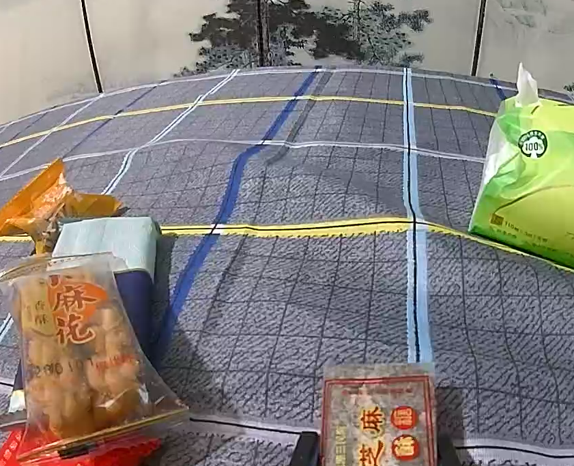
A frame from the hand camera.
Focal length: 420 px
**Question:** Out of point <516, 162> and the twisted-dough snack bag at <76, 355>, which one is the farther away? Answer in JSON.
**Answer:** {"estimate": "point <516, 162>"}

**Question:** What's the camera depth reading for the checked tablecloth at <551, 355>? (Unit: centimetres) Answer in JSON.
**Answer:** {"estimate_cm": 13.1}

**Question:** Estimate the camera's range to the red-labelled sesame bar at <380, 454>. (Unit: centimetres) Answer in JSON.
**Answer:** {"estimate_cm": 9.3}

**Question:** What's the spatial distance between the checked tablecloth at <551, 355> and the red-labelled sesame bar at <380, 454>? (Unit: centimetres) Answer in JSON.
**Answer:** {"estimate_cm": 8.7}

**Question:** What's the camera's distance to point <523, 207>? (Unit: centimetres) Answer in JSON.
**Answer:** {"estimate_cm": 16.6}

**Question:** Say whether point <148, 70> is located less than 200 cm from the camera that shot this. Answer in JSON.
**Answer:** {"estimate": true}

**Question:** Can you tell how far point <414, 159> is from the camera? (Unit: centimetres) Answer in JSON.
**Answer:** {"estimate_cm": 26.8}

